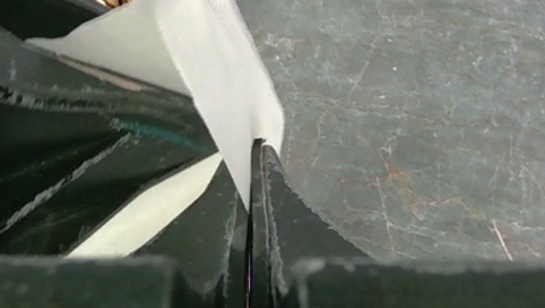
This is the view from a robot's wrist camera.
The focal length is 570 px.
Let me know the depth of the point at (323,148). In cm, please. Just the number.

45.3

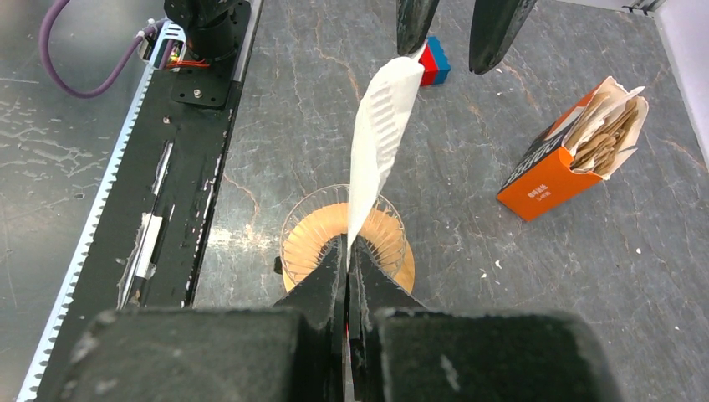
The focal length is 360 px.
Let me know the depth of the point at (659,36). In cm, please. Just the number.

64.9

